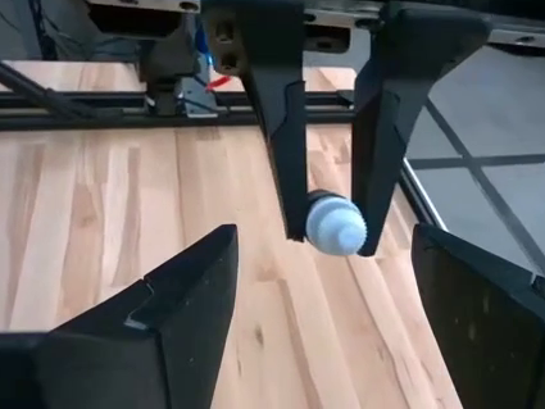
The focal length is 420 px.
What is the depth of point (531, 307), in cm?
6.6
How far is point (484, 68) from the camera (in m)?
2.998
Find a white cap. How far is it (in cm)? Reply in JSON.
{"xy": [336, 225], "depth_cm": 12.2}
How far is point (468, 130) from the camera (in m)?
2.405
